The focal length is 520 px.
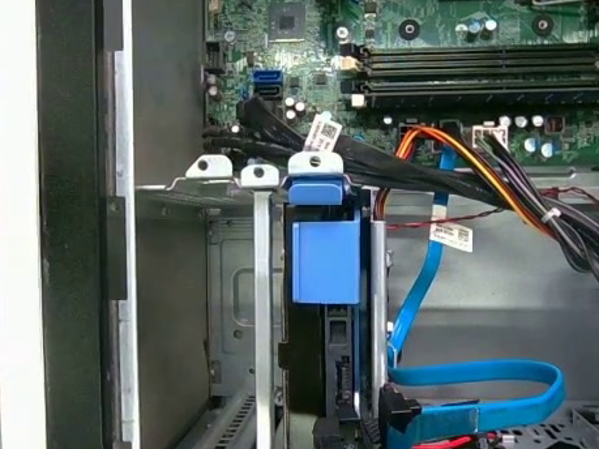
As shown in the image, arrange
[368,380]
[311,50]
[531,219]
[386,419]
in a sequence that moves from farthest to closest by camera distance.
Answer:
[311,50] > [531,219] > [368,380] > [386,419]

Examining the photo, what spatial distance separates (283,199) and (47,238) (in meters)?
0.07

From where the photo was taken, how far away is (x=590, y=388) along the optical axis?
12.01 inches

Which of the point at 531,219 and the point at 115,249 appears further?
the point at 531,219

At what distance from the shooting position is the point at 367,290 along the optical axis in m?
0.17

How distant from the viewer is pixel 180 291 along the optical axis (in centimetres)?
26.7

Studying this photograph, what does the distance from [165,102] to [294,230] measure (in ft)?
0.36

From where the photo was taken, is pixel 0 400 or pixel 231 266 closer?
pixel 231 266

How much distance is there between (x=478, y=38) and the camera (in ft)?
0.98

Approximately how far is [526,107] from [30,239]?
32.4cm

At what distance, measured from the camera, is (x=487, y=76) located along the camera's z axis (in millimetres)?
290

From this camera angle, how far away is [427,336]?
320 millimetres

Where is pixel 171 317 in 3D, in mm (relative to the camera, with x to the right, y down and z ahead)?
(-61, 45, 250)

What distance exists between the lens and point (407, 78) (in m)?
0.30

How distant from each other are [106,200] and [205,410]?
0.18 meters

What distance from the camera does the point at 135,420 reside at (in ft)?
0.54

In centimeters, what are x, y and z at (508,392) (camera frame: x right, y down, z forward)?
(13.1, 10.5, 31.4)

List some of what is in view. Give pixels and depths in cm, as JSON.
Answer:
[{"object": "disk", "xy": [326, 353], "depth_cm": 17.1}]
